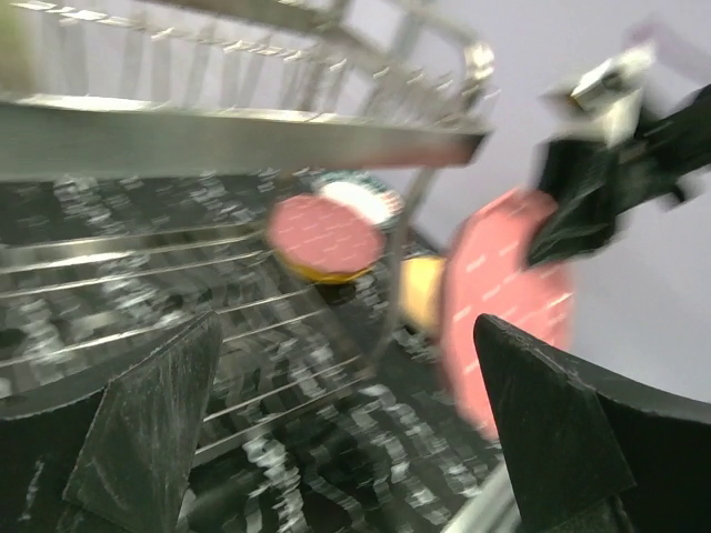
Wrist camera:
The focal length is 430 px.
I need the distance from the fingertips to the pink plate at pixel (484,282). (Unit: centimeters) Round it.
The gap is 23 cm.

